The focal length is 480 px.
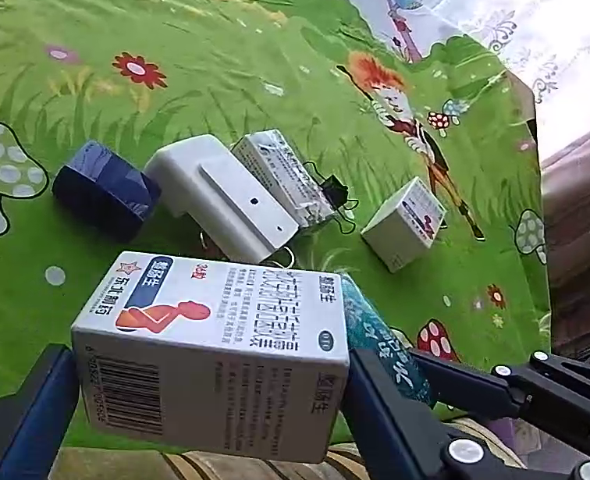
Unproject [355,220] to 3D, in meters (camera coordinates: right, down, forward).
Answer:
(0.047, -0.015, 0.375)

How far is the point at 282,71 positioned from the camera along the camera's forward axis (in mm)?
429

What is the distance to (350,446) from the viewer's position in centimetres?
25.0

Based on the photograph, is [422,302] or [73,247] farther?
[422,302]

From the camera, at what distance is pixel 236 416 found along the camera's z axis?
0.372ft

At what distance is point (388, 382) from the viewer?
103mm

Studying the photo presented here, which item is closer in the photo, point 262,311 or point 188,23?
point 262,311

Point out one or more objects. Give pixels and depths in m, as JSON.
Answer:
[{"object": "white medicine box", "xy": [216, 357], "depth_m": 0.106}]

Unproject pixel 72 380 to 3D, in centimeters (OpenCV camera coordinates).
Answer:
(-5.3, 3.5, 10.5)

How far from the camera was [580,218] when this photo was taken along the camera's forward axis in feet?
3.979

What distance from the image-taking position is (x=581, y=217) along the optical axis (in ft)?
3.941

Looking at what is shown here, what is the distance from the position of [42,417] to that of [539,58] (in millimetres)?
1124

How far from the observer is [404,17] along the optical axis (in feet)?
2.299

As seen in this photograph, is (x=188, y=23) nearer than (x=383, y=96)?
Yes

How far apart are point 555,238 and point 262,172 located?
4.227 feet

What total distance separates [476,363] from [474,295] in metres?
0.076

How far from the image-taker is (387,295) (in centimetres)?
35.5

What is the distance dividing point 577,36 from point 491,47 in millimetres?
263
